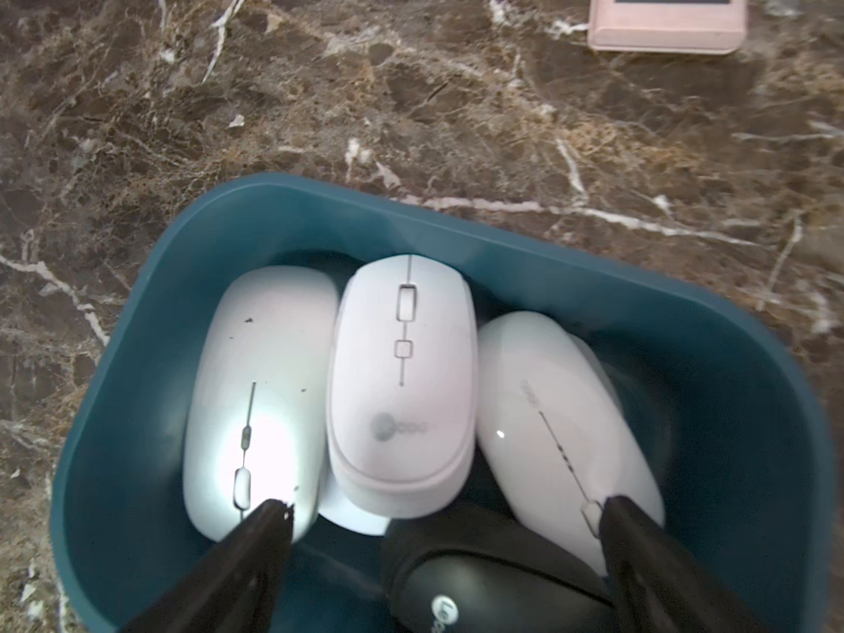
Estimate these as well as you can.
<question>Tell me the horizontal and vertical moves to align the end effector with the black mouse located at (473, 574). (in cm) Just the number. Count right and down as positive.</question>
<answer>[1.1, 4.5]</answer>
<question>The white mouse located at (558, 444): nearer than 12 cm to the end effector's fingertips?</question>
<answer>yes</answer>
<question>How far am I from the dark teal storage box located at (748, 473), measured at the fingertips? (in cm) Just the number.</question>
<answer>11.6</answer>
